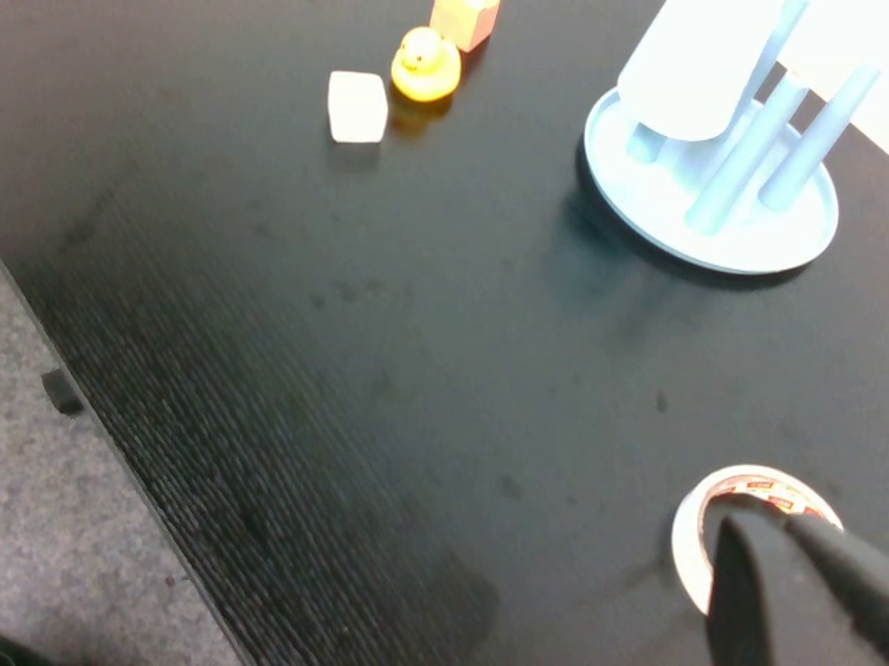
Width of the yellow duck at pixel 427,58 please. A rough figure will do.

50 mm

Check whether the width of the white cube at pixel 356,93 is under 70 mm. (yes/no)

Yes

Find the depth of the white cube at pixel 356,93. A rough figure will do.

571 mm

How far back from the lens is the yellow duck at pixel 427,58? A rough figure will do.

595 mm

